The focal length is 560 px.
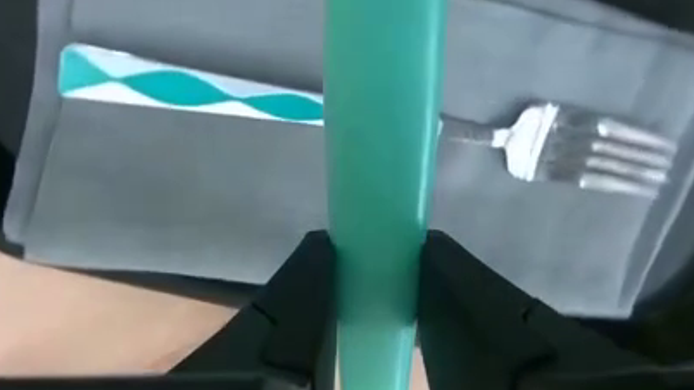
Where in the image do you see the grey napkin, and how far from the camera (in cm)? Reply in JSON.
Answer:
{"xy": [164, 135], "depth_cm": 19.8}

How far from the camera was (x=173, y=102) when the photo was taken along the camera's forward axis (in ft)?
0.634

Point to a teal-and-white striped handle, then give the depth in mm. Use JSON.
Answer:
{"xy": [190, 85], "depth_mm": 192}

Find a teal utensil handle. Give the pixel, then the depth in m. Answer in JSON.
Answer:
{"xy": [385, 118], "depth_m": 0.082}

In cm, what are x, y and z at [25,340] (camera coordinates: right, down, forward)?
(-13.8, 6.2, 24.0)

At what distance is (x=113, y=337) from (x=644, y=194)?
0.239 meters

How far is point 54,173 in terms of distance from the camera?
0.194 meters

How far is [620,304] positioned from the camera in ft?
0.851

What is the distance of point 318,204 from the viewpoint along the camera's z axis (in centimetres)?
21.6

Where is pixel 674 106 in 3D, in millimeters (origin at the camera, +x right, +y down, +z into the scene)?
(135, -37, 232)

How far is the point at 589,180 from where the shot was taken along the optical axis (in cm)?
23.4

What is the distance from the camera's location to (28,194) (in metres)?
0.196

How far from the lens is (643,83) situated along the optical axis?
225 millimetres

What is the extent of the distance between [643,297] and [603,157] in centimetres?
7.5

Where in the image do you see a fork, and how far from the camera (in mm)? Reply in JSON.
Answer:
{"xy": [561, 145], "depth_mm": 224}

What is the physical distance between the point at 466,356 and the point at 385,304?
25 mm

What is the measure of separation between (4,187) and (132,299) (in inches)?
2.70

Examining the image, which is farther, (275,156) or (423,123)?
(275,156)

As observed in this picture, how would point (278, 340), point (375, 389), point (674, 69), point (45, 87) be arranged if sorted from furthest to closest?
point (674, 69) > point (45, 87) > point (375, 389) > point (278, 340)

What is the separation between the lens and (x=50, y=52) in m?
0.178

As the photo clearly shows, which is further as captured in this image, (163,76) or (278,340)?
(163,76)
